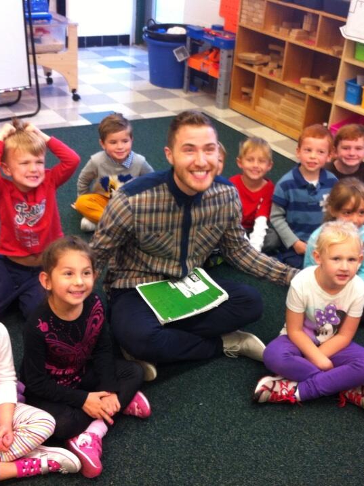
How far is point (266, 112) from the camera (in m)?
5.055
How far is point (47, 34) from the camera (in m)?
4.945
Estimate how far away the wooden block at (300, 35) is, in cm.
455.5
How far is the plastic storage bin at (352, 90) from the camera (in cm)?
424.6
